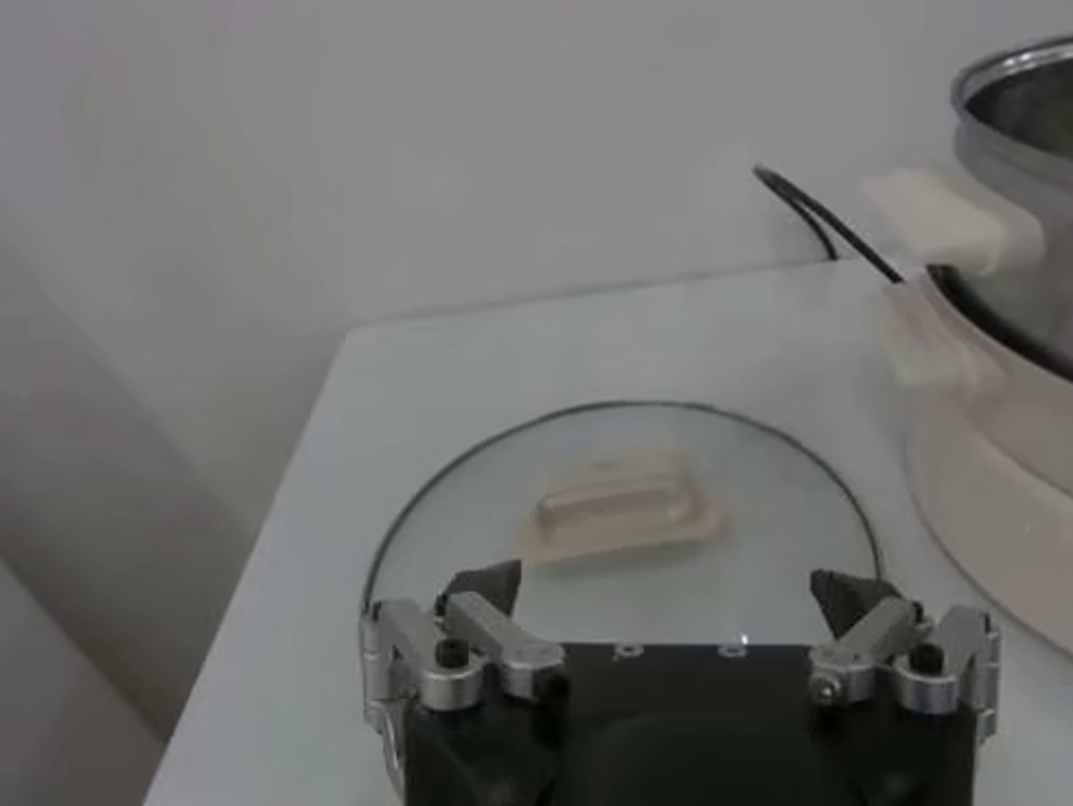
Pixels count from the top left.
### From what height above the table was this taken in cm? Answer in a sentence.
The camera is 30.8 centimetres above the table.

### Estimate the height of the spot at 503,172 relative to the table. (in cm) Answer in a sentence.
Measured up from the table, the spot at 503,172 is at 11.3 centimetres.

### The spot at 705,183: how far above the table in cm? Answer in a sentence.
The spot at 705,183 is 8.2 centimetres above the table.

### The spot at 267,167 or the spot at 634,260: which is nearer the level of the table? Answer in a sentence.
The one that's lower is the spot at 634,260.

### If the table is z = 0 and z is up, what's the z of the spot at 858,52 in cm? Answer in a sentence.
Measured up from the table, the spot at 858,52 is at 16.7 centimetres.

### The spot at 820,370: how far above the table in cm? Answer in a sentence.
Measured up from the table, the spot at 820,370 is at 0.0 centimetres.

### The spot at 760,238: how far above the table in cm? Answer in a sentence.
The spot at 760,238 is 2.7 centimetres above the table.

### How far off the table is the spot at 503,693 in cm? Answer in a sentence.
Relative to the table, the height of the spot at 503,693 is 19.3 centimetres.

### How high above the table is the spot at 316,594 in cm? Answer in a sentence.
Relative to the table, the height of the spot at 316,594 is 0.0 centimetres.

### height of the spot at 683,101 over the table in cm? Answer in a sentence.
Measured up from the table, the spot at 683,101 is at 14.8 centimetres.

